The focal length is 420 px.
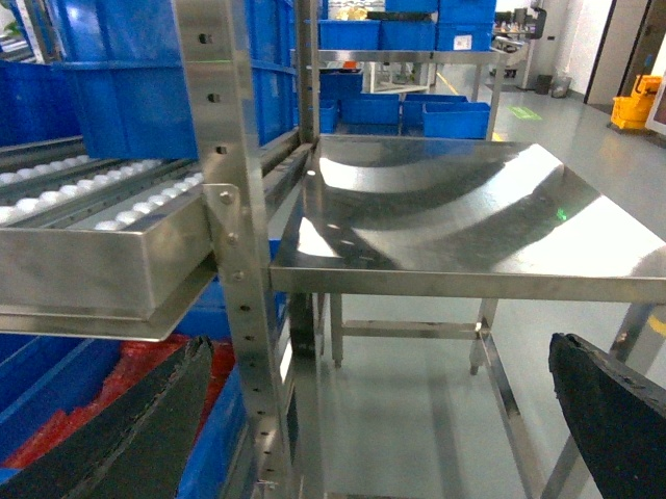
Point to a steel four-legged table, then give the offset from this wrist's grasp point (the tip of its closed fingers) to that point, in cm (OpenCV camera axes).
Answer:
(458, 218), offset (18.1, -8.7, 56.0)

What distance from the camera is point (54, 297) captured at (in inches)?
13.40

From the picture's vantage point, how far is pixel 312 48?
94.5 cm

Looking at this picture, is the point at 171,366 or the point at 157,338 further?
the point at 157,338

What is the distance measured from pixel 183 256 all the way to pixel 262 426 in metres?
0.359

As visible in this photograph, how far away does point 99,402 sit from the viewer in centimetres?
81.9

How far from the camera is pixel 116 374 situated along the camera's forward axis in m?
0.884

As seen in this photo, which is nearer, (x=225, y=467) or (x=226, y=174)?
(x=226, y=174)

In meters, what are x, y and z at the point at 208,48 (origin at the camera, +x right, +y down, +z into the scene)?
(-0.112, -0.183, 0.359)

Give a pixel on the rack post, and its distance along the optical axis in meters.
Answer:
[234,260], 0.472 meters

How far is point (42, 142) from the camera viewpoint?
0.809 meters

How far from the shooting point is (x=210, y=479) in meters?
0.660

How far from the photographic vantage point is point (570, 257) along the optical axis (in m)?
0.550

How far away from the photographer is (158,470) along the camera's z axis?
77mm

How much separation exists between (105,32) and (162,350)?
2.087ft

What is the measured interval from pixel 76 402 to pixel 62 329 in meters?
0.580

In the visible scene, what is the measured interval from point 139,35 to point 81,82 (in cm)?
14.3

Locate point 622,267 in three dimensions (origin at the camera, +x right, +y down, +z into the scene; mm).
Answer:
(361, 11, 527)

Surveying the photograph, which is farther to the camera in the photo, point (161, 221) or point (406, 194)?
point (406, 194)
